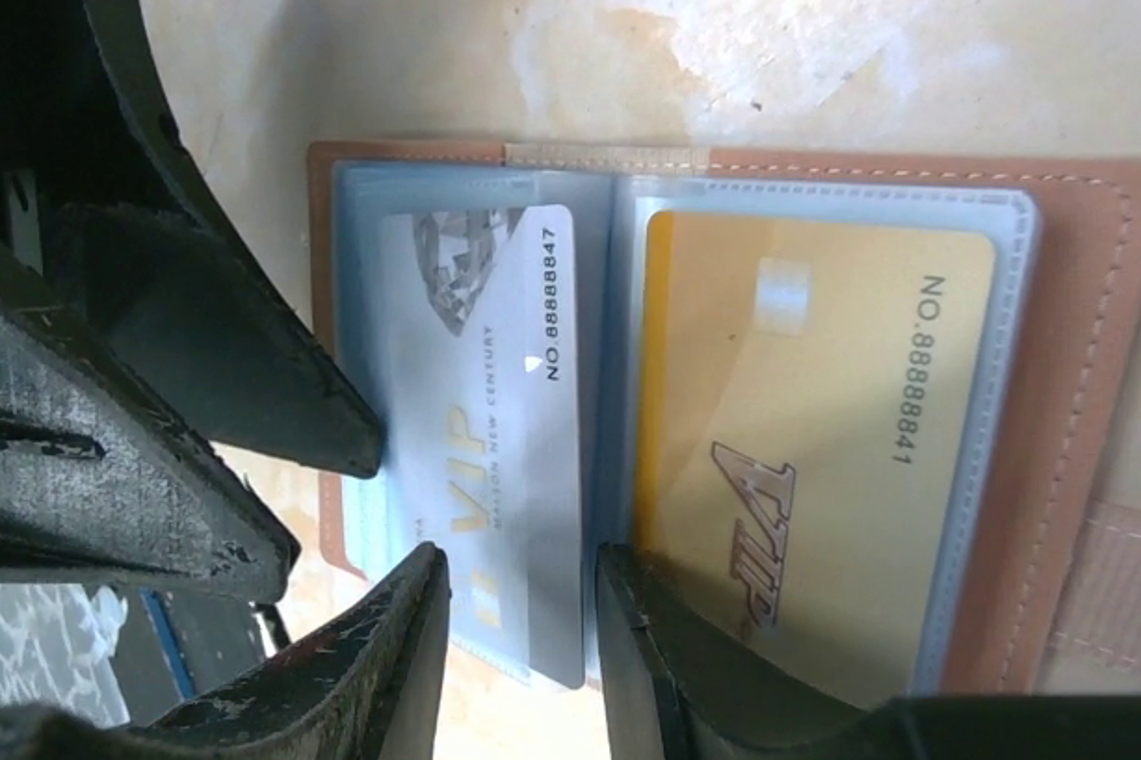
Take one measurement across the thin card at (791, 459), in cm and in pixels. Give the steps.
Actual size: about 4.9 cm
Opposite edges: (637, 447), (954, 472)
Apparent size = sqrt((954 - 637)^2 + (472 - 447)^2) = 318 px
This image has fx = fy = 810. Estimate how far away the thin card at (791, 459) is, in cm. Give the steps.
Distance from the camera = focal length * actual size / apparent size = 810 * 4.9 / 318 = 12.5 cm
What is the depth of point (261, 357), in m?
0.170
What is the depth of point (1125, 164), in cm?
9.5
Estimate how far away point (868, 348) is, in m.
0.111
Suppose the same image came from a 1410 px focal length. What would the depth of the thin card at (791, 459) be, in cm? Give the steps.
Distance from the camera = focal length * actual size / apparent size = 1410 * 4.9 / 318 = 21.7 cm
